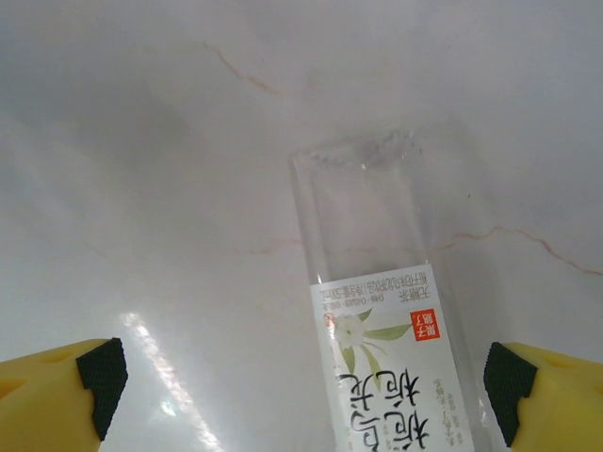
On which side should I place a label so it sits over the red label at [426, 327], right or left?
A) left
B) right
B) right
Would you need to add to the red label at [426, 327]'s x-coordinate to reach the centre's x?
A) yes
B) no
B) no
